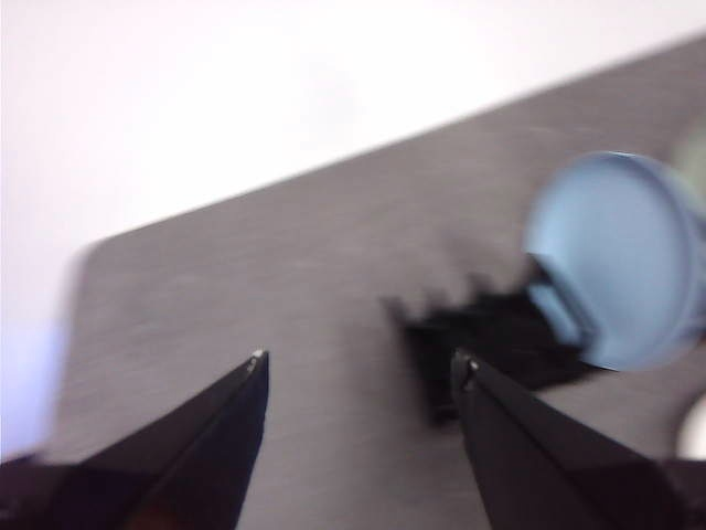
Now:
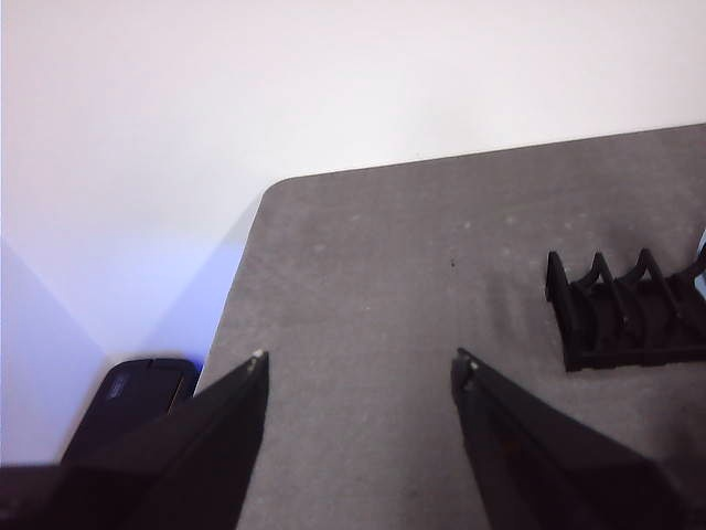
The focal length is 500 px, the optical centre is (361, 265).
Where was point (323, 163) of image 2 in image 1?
[138, 218]
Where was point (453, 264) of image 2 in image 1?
[297, 317]
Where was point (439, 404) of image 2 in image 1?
[301, 504]
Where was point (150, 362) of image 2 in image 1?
[17, 463]
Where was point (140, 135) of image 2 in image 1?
out of view
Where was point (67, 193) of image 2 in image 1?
out of view
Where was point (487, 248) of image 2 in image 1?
[329, 290]
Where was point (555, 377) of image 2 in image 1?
[418, 436]
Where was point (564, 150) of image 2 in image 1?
[392, 155]
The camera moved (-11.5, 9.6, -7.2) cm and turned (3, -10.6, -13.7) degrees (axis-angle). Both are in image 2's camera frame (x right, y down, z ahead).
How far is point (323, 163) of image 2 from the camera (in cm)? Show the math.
Same point in image 1: (138, 218)
Lens distortion: small
Without the rotation = (138, 218) rotated by (-3, 10.6, 13.7) degrees = (255, 209)
Parallax in x = 255 - 323 = -68 px
Pixels from centre = 255 - 361 = -106 px
Depth = (focal length × move right - pixels from centre × move ahead) / parallax = (500 × (-11.5) - (-106) × (-7.2)) / (-68) = (-5750 - 763.2) / (-68) = -6513.2 / (-68) = 95.8 cm
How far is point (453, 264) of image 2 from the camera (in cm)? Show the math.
Same point in image 1: (297, 317)
Lens distortion: small
Without the rotation = (297, 317) rotated by (-3, 10.6, 13.7) degrees = (375, 337)
Parallax in x = 375 - 453 = -78 px
Pixels from centre = 375 - 361 = 14 px
Depth = (focal length × move right - pixels from centre × move ahead) / parallax = (500 × (-11.5) - 14 × (-7.2)) / (-78) = (-5750 - (-100.8)) / (-78) = -5649.2 / (-78) = 72.4 cm
